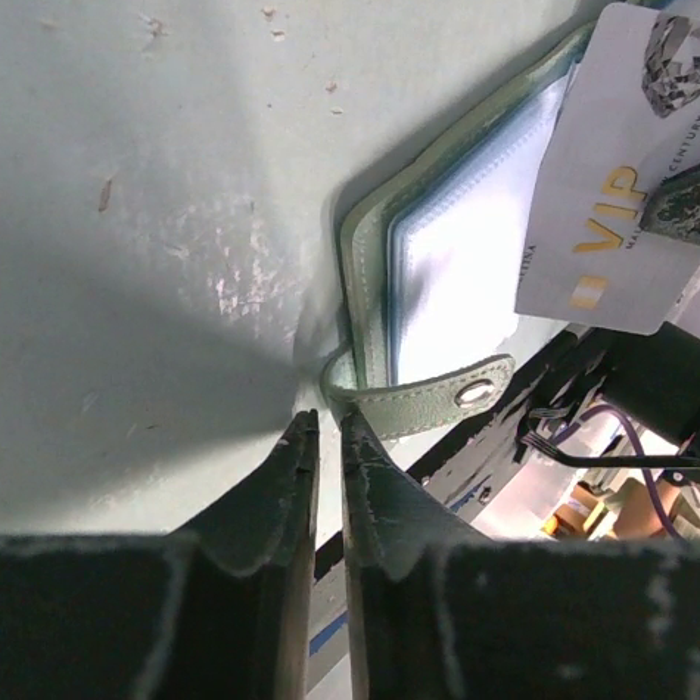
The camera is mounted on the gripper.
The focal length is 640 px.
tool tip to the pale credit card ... 115 mm
